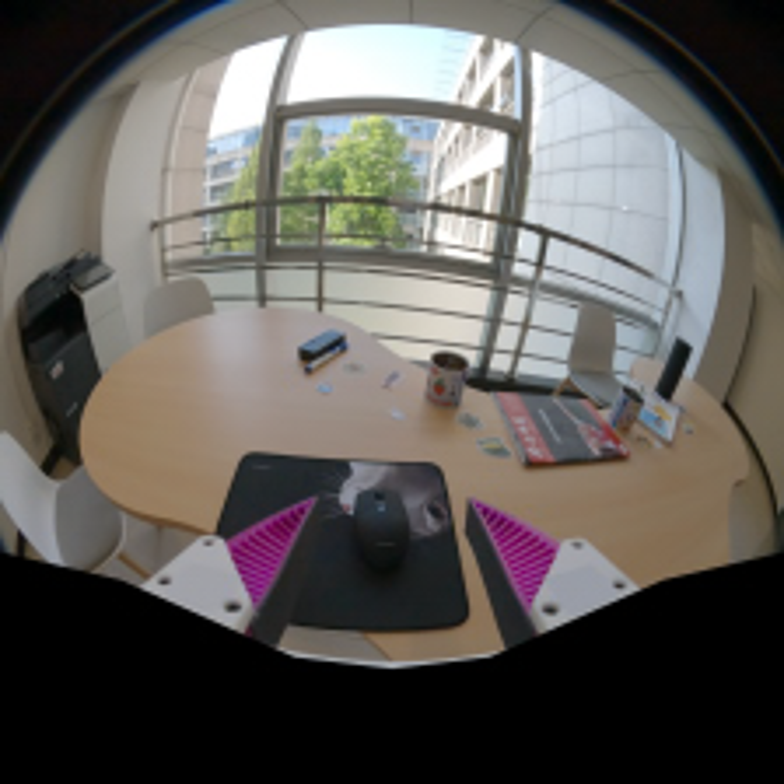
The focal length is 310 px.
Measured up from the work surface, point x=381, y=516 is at 4.9cm.
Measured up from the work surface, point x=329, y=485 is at 0.0cm.
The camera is 33.9cm above the work surface.
